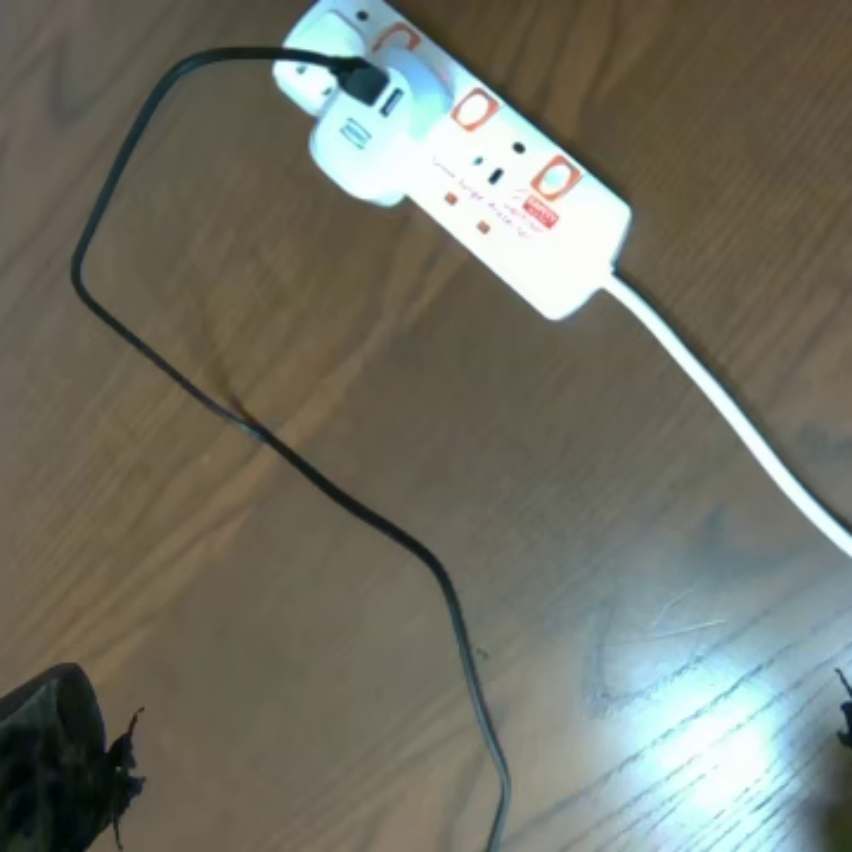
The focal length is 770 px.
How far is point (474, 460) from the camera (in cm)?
41.5
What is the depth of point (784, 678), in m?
0.379
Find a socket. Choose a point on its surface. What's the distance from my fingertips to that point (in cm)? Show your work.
Where the fingertips would meet: pixel (457, 704), depth ≈ 9.5 cm
Socket: pixel (505, 190), depth ≈ 37.6 cm
Ahead = object depth − fingertip depth = 37.6 − 9.5 = 28.1 cm
Right of the fingertips ≈ 2.3 cm
Down from the fingertips ≈ -14.8 cm
Distance = √(ahead² + right² + down²) = √(28.1² + 2.3² + (-14.8)²) = 31.8 cm
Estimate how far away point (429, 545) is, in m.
0.426
